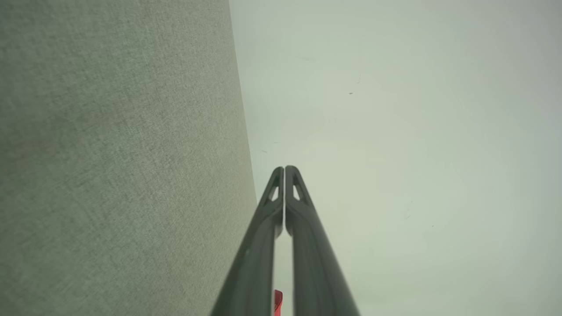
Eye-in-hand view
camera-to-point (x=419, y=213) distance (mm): 490
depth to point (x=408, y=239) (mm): 517
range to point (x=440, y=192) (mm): 465
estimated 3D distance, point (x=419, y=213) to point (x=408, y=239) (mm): 74
